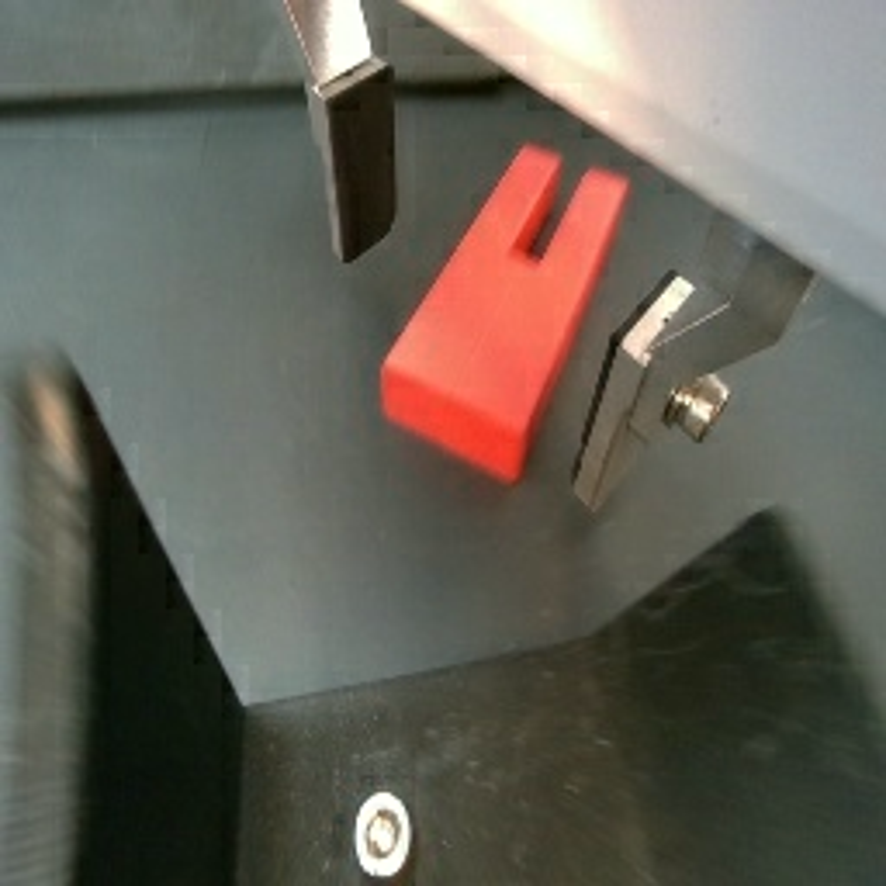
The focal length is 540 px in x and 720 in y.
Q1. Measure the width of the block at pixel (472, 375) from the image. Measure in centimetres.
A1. About 4.0 centimetres

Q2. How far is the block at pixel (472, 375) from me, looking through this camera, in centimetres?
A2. About 13.8 centimetres

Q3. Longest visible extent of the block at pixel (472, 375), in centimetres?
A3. About 10.0 centimetres

